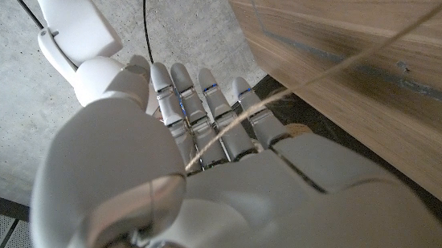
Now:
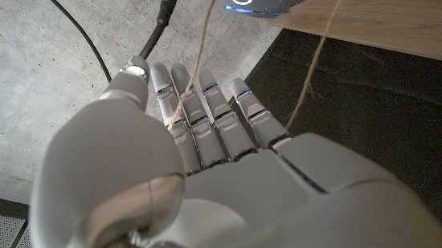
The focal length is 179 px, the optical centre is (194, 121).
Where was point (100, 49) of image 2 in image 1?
hidden
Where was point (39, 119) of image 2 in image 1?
[9, 106]
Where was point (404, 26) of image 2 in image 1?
[355, 121]
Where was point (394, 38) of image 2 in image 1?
[348, 125]
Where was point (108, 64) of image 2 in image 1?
hidden
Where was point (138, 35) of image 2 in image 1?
[133, 48]
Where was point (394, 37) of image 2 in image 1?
[348, 125]
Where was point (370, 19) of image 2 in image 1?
[333, 104]
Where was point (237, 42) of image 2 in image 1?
[226, 75]
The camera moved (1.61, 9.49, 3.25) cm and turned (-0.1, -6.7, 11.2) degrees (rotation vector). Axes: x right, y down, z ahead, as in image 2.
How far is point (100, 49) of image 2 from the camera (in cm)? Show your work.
Match in image 1: hidden, so can't triangulate
Depth by eye: about 75.2 cm
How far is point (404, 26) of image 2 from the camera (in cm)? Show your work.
Match in image 1: (355, 121)
Lens distortion: small, but non-square pixels can throw off triangulation
Depth by eye: about 36.7 cm
